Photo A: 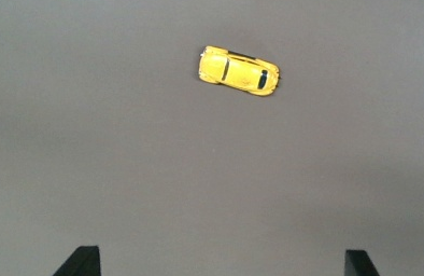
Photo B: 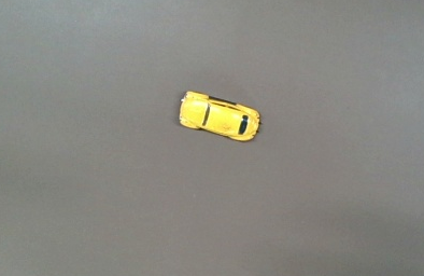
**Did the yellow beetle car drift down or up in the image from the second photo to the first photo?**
up

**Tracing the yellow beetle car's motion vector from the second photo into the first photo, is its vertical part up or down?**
up

